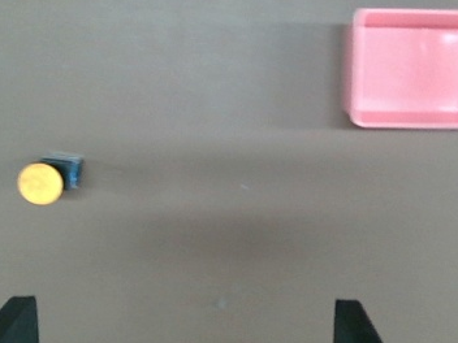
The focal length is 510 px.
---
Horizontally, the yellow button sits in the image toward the left.
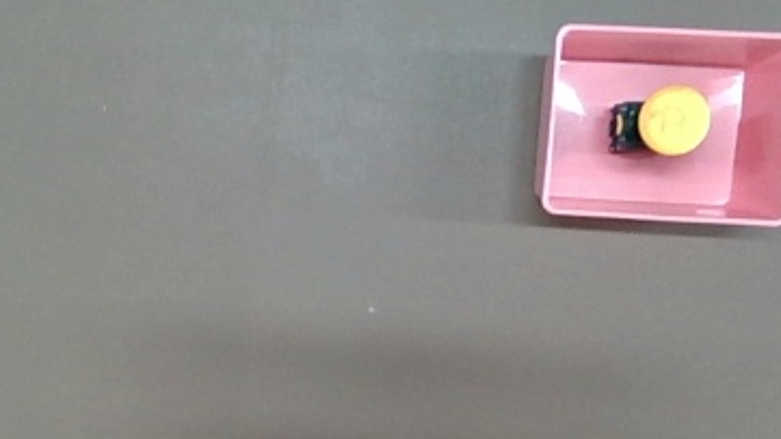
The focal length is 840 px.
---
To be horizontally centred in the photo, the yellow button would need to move left.
